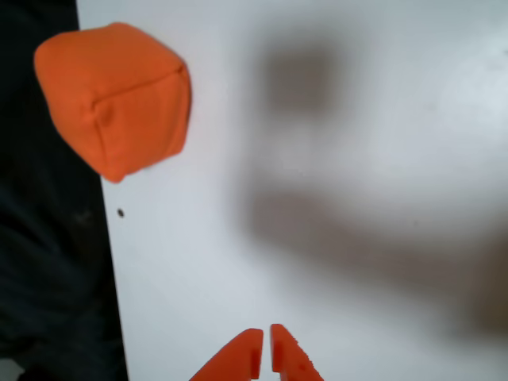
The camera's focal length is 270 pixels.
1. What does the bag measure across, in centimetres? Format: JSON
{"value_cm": 8.0}
